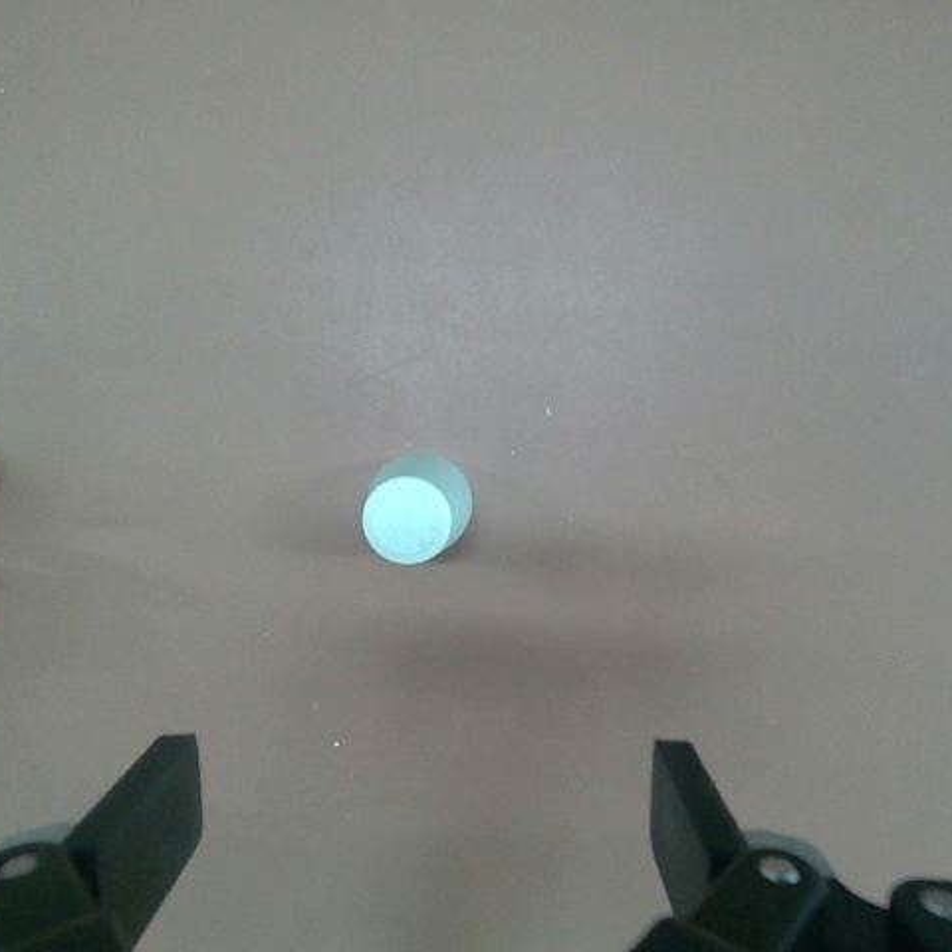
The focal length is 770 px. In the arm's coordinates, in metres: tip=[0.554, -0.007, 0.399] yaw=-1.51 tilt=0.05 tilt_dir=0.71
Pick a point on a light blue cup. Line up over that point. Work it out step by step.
Light blue cup: pixel (415, 516)
Going straight down, the gripper lands at: (483, 519)
Gap right in the image ≈ -0.040 m
Gap up in the image ≈ 0.012 m
Image right, in the arm's axes = (cos(yaw), sin(yaw)) = (cos(-1.51), sin(-1.51)) = (0.061, -0.998)
Image up, in the arm's axes = (-sin(yaw), cos(yaw)) = (0.998, 0.061)
Move = gap right × image right + gap up × image up = -0.040 × (0.061, -0.998) + 0.012 × (0.998, 0.061) = (0.010, 0.041) m
New position = tip + move = (0.554, -0.007) + (0.010, 0.041) = (0.564, 0.034) m
Distance to move = √(0.010² + 0.041²) = 0.042 m
Lined up to begin with (within 0.02 m)? 0.042 ≥ 0.02, so no
